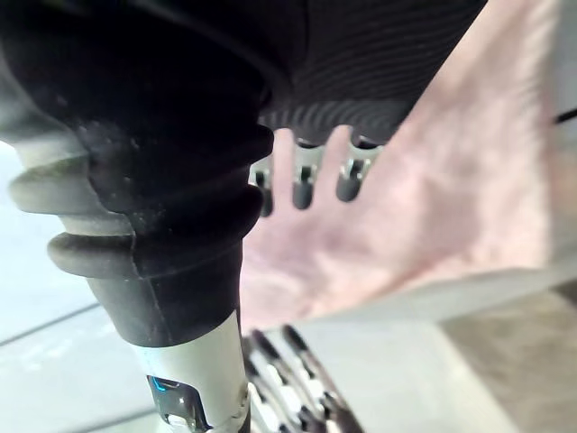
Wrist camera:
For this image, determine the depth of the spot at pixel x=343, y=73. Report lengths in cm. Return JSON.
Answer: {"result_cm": 7.0}
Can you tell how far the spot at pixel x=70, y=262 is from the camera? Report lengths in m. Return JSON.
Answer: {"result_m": 0.060}
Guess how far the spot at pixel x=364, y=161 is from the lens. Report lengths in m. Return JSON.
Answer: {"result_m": 0.136}
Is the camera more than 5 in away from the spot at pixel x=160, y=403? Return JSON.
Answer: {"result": false}
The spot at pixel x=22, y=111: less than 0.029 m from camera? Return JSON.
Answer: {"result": false}
